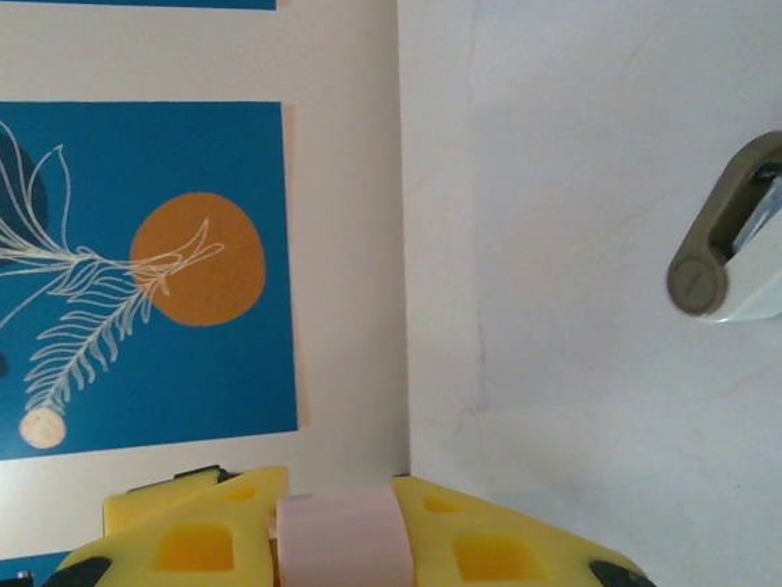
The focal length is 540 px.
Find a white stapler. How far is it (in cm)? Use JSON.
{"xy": [725, 267], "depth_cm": 18.6}
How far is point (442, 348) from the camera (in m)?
0.530
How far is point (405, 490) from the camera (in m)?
0.082
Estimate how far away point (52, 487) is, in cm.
65.4
